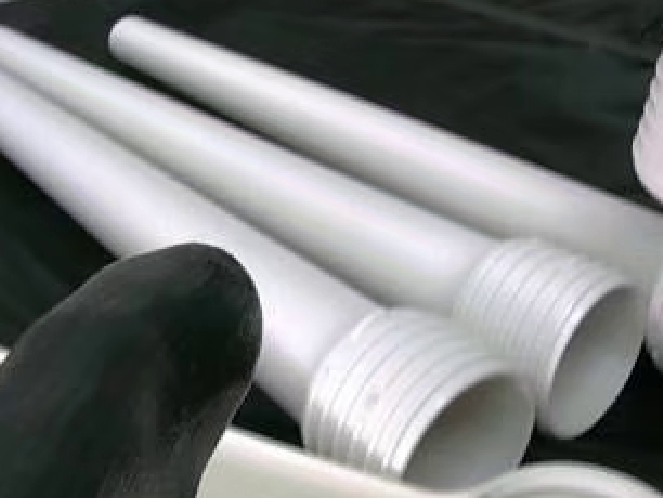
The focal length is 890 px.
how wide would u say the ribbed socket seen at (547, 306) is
Looks like 2.0 inches.
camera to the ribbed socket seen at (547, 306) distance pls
Roughly 9.0 inches from the viewpoint.
